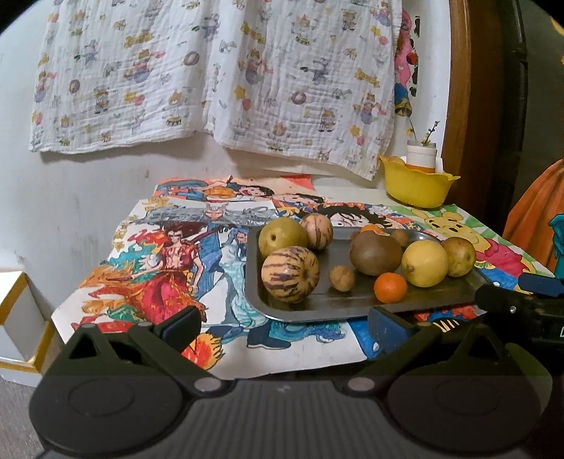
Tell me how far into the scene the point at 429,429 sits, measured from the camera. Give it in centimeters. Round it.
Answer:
4 centimeters
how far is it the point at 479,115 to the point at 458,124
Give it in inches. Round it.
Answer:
3 inches
